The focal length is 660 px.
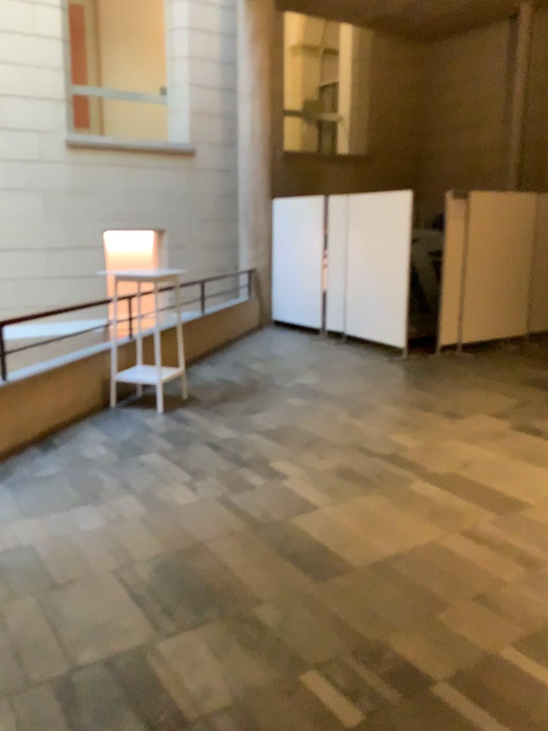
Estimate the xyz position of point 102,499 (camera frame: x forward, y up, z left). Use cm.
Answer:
(382, -77, 98)

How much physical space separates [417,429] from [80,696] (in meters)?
3.28

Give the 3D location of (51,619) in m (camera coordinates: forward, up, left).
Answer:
(2.71, -1.03, 0.90)

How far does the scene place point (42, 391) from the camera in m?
4.78

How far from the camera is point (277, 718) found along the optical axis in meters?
2.20

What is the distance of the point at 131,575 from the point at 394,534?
134 cm

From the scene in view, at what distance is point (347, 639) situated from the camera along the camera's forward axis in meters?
2.61

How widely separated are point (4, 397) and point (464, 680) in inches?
134

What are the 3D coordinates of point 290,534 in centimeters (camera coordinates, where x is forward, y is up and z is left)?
(344, -87, -8)

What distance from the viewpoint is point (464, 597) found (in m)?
2.89

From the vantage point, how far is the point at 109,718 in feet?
7.17

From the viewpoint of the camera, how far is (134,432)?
194 inches

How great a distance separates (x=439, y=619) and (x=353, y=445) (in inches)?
79.5

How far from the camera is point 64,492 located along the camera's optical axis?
3899 millimetres

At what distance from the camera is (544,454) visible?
14.9 feet

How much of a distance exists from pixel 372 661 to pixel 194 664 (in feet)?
2.15

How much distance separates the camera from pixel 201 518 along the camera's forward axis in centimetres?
360

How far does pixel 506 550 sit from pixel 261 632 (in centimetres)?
137
